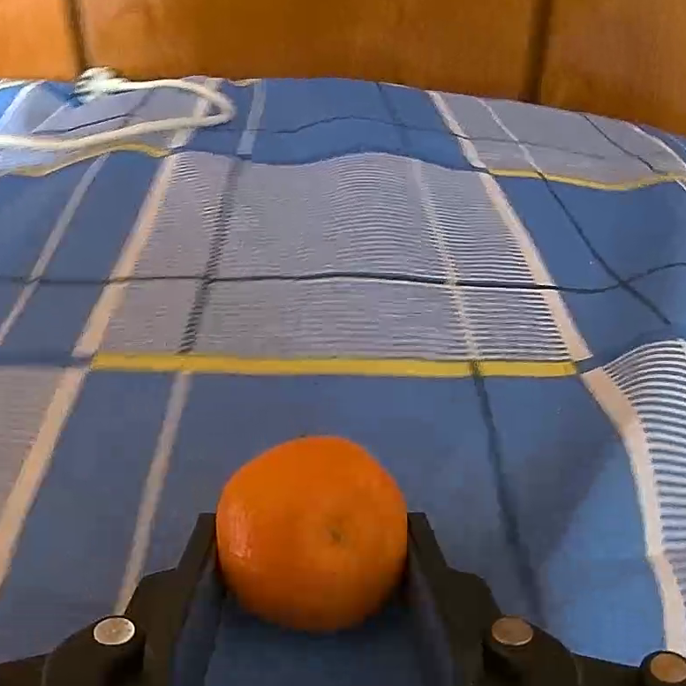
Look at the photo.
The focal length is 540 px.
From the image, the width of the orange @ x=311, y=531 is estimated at 0.037 m.
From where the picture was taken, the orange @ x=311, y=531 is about 0.095 m away.
